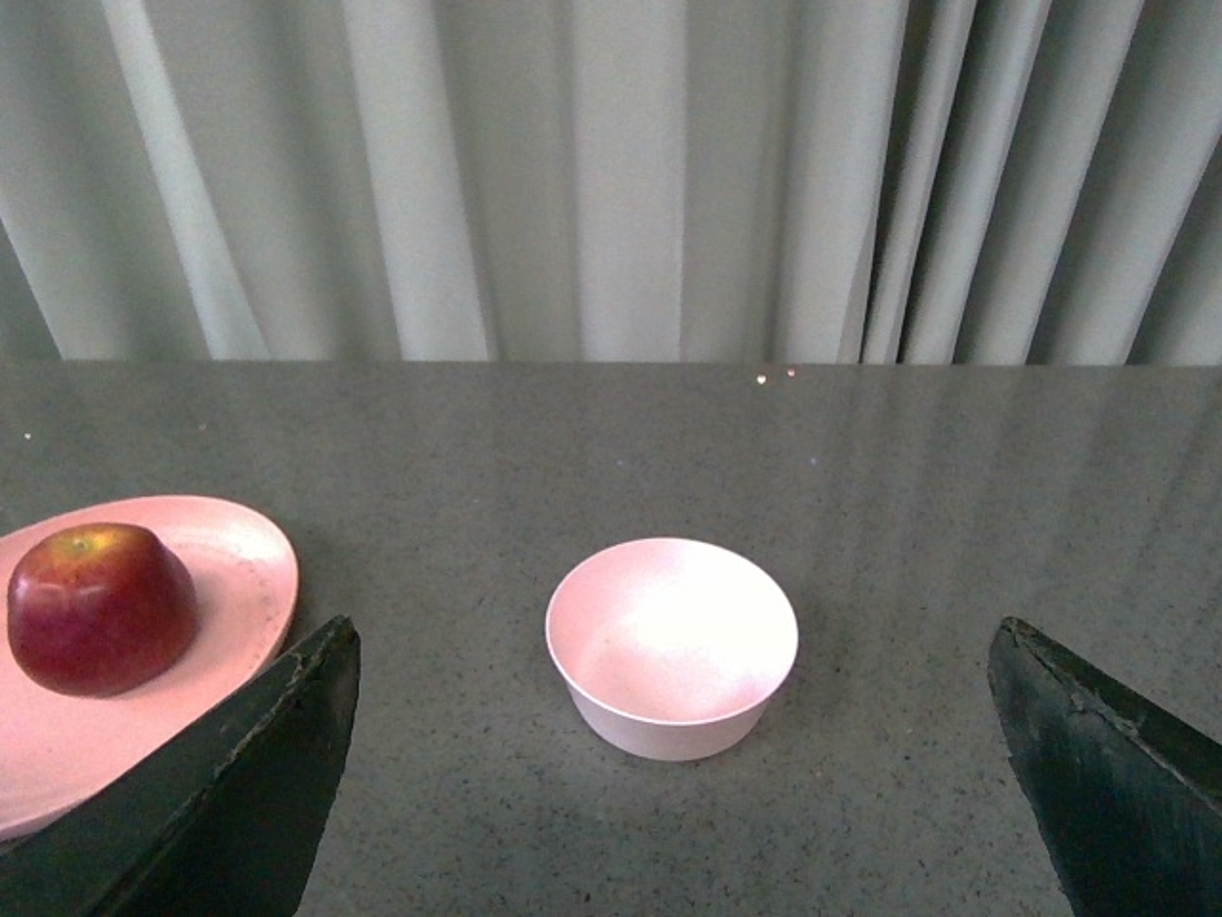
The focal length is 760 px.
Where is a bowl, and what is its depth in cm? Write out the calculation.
Position in the image: (673, 648)
Opposite edges: (569, 573), (764, 712)
Size in the image = sqrt((764 - 569)**2 + (712 - 573)**2) = 239 px
Physical size ~ 12.5 cm
Distance = focal length * physical size / size in the image = 760 * 12.5 / 239 = 39.7 cm
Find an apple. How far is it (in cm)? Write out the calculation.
Position in the image: (102, 604)
Opposite edges: (102, 524), (102, 696)
Size in the image = 696 - 524 = 172 px
Physical size ~ 8.7 cm
Distance = focal length * physical size / size in the image = 760 * 8.7 / 172 = 38.4 cm
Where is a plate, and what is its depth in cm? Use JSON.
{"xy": [239, 575], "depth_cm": 46.7}
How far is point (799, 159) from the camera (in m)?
0.618
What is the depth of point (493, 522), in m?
0.524
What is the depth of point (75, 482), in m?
0.567
